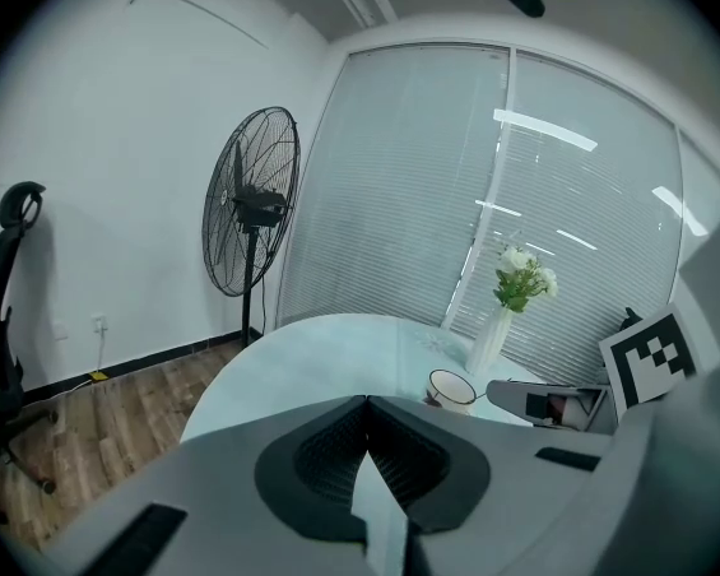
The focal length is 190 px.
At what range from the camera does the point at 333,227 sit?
43.45 inches

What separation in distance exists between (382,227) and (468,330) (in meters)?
0.657

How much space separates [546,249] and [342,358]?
3.004ft

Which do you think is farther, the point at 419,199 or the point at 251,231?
the point at 419,199

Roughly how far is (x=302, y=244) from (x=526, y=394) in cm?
128.4

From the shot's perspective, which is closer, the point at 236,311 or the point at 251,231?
the point at 251,231

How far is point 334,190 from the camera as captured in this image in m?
1.081

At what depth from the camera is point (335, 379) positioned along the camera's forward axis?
339mm

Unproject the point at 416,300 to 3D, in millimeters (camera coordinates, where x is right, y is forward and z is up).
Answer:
(273, 909, -58)

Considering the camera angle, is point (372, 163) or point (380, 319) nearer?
point (380, 319)

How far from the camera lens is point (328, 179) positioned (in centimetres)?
109.5

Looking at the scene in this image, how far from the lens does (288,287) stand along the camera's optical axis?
1.328 metres

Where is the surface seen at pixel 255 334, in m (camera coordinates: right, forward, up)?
(-0.892, 1.507, -0.385)

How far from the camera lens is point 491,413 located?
316 mm

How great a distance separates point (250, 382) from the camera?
0.887 ft

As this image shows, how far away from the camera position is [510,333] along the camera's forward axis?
706 millimetres

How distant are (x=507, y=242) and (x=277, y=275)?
4.559ft

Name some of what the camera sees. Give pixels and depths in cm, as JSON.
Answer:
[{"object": "standing fan", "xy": [254, 205], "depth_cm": 69.3}]
